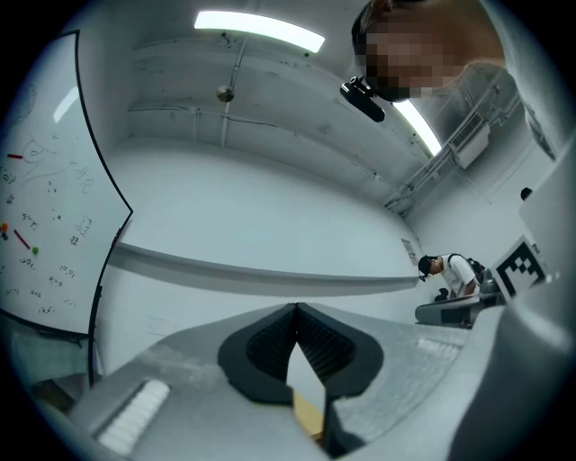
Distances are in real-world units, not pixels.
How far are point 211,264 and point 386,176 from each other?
2.973 m

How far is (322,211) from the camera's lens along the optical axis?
1514 millimetres

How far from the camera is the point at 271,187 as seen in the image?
140.4cm

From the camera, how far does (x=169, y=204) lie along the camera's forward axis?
848mm

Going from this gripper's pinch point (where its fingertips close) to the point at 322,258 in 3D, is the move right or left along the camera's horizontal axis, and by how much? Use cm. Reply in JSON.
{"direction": "right", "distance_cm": 26.1}

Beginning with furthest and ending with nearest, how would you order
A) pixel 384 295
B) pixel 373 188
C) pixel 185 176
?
pixel 373 188 > pixel 384 295 > pixel 185 176

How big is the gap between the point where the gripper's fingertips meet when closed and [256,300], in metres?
0.930

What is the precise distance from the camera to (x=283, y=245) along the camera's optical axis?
105.4 centimetres

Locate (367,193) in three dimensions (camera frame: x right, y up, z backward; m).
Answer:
(1.418, 0.719, -2.272)

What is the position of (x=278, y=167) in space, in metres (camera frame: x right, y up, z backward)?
(-0.165, 0.851, -1.699)

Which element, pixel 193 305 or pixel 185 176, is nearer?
pixel 193 305

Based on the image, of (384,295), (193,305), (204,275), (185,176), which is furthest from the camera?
(384,295)

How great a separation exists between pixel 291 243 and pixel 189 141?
1900 mm

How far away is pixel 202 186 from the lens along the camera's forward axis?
1.063m

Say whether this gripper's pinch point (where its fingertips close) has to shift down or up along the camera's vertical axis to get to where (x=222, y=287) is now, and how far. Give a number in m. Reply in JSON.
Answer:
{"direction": "down", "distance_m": 0.336}

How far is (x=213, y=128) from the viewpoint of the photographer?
133.2cm

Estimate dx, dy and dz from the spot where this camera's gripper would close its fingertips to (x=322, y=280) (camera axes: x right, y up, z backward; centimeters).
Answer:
(28.2, -39.2, -107.6)

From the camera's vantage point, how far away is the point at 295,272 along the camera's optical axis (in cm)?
96.3

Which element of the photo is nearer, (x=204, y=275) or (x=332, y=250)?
(x=204, y=275)

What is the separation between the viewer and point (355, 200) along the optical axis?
2.057m

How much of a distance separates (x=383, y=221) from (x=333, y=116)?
1.839 m

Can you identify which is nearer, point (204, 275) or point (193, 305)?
point (193, 305)

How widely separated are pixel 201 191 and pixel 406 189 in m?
3.101

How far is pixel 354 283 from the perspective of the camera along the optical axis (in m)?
1.306

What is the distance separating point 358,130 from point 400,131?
713 millimetres

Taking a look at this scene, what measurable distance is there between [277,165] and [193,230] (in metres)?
1.364

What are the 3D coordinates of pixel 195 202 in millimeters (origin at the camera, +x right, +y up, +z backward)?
(-771, 242, -957)
